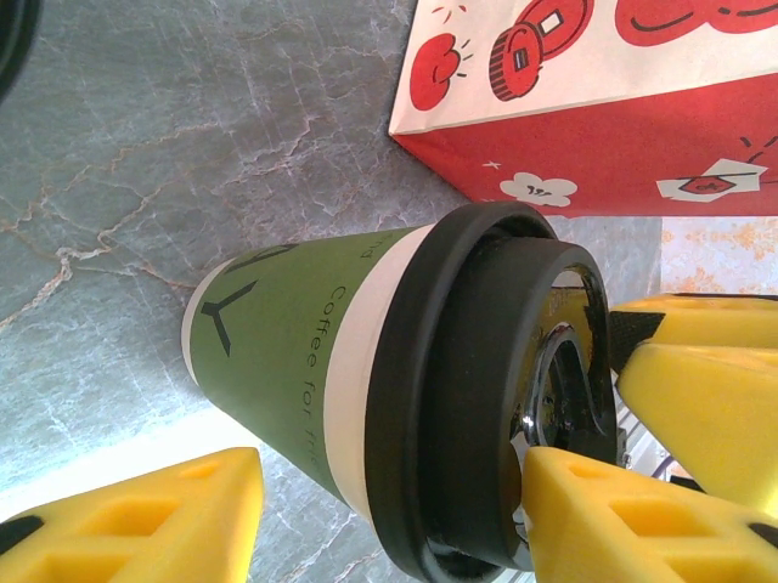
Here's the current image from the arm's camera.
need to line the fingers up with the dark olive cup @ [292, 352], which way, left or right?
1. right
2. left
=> 2
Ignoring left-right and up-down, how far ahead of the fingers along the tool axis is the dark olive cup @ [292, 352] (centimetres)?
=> 1.7 cm.
